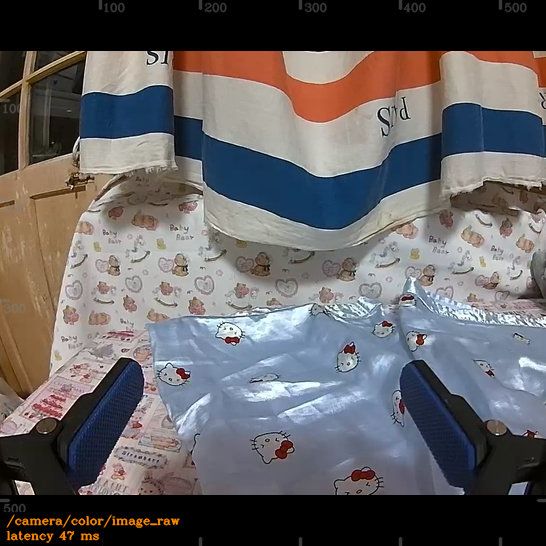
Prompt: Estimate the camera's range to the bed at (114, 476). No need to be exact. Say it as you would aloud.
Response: sixteen centimetres

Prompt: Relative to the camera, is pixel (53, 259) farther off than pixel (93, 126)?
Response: yep

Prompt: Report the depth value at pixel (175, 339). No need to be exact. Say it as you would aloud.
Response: twenty-nine centimetres

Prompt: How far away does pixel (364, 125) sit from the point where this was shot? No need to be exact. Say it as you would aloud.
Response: thirty centimetres

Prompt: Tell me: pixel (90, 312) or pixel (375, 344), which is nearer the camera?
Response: pixel (375, 344)

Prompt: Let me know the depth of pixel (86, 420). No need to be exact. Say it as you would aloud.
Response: seven centimetres

